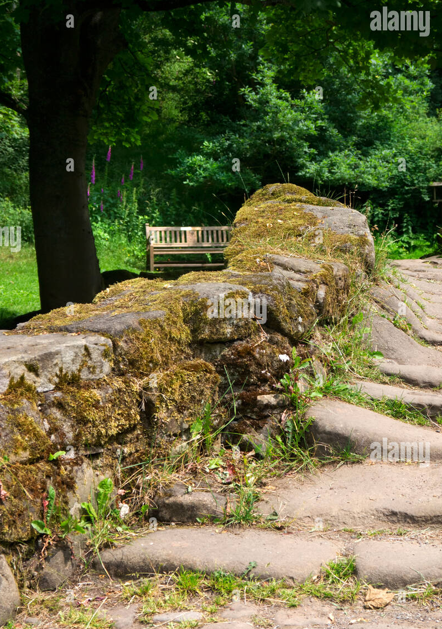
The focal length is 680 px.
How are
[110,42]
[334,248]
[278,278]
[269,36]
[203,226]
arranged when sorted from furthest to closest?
[203,226], [269,36], [110,42], [334,248], [278,278]

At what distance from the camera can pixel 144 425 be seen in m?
3.35

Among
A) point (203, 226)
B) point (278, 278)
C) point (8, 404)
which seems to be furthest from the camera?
point (203, 226)

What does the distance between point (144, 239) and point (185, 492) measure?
13352 millimetres

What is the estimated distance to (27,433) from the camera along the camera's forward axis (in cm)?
281

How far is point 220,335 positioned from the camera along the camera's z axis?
3.75 meters

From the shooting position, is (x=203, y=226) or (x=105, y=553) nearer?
(x=105, y=553)

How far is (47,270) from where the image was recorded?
7.20m

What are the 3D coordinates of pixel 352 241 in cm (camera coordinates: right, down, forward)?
(116, -65, 596)

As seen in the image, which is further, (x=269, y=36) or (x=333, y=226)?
(x=269, y=36)

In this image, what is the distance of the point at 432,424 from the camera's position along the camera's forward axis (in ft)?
13.5

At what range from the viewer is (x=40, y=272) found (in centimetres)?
726

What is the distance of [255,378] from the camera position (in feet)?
12.5

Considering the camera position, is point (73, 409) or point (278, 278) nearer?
point (73, 409)

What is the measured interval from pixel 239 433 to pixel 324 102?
1467 cm

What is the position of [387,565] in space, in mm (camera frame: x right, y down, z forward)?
(683, 1029, 2732)

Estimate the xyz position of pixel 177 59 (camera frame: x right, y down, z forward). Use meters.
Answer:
(-1.13, -6.69, 18.04)

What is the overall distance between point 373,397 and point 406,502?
1158 mm

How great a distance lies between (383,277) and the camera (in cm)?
662

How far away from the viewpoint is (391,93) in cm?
947

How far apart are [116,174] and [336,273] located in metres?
13.8

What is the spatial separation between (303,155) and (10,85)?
20.9 feet

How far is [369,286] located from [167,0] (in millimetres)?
3162
